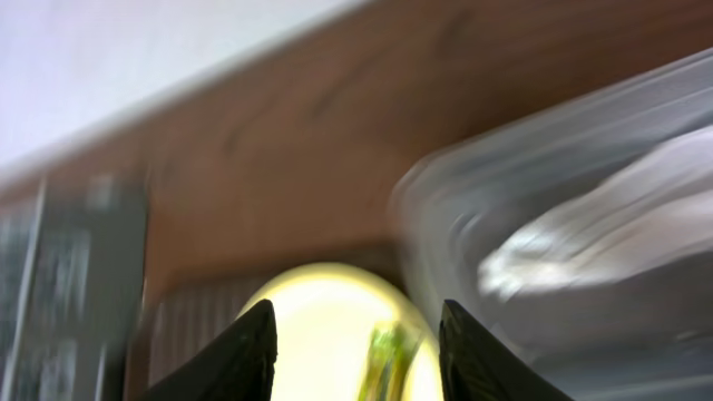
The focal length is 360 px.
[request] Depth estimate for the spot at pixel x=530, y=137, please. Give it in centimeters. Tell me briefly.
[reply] Roughly 26.8 cm from the viewpoint.
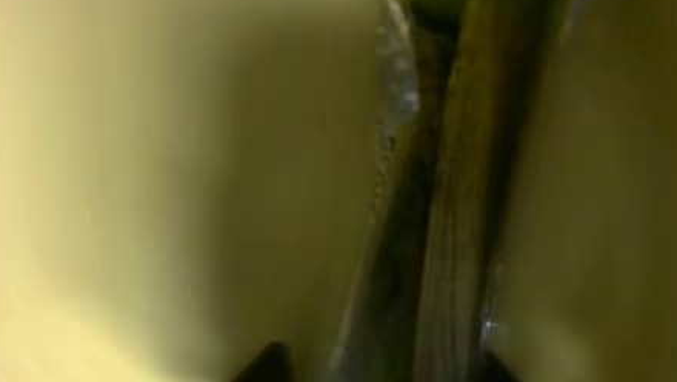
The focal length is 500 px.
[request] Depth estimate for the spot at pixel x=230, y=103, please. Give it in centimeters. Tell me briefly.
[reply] Roughly 9.7 cm from the viewpoint.
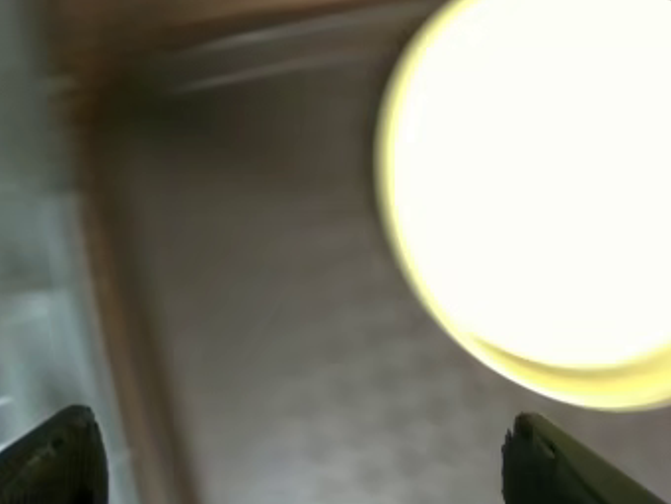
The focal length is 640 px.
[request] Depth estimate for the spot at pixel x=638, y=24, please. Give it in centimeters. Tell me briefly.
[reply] Roughly 29.3 cm from the viewpoint.
